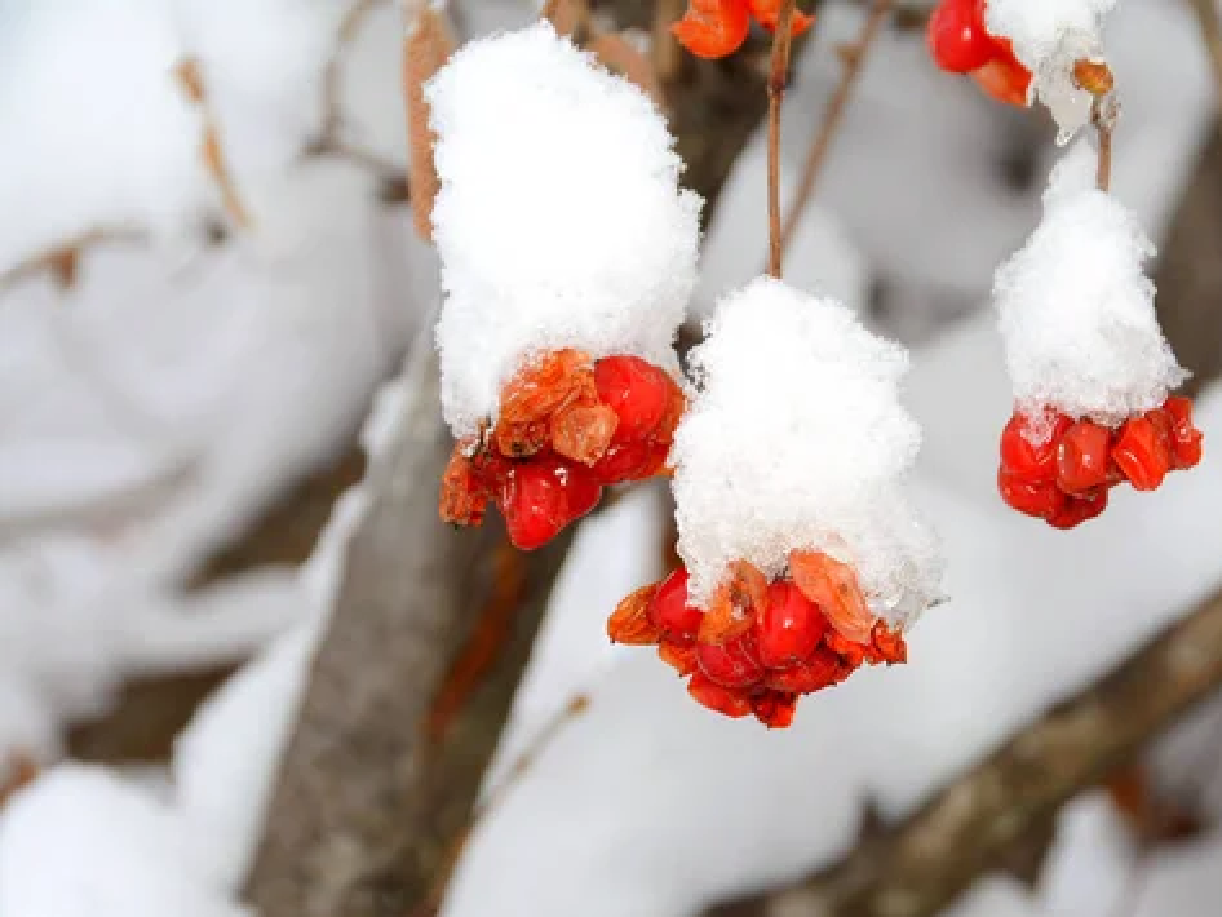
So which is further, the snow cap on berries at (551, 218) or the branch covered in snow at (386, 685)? The branch covered in snow
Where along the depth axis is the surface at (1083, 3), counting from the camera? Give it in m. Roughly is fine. 0.15 meters
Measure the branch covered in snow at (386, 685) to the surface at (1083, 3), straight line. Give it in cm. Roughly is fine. 12 centimeters
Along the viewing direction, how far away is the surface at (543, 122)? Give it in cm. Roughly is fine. 15 centimeters
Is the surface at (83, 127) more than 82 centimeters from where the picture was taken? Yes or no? No
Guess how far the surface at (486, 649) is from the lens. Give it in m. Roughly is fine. 0.23 meters
